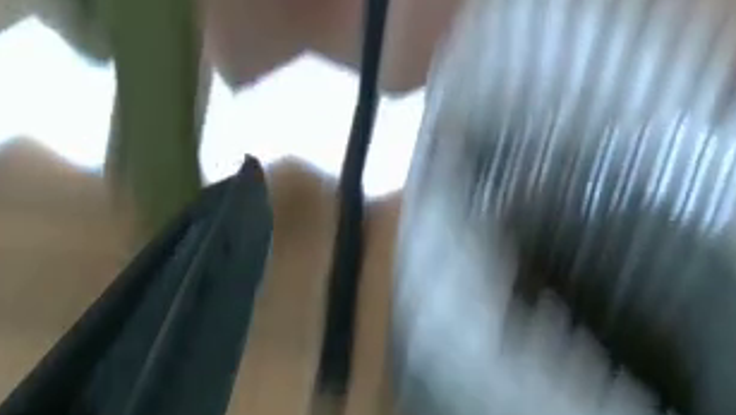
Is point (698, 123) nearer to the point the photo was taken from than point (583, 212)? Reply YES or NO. YES
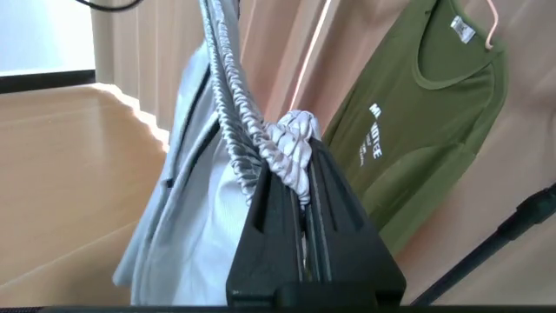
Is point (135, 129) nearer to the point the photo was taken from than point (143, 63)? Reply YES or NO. NO
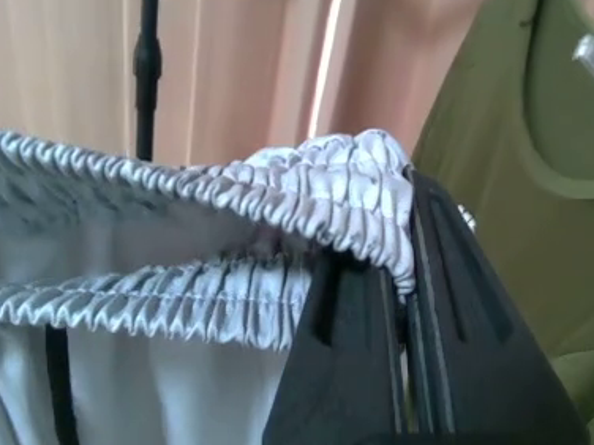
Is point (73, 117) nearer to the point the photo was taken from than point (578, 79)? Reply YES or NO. NO
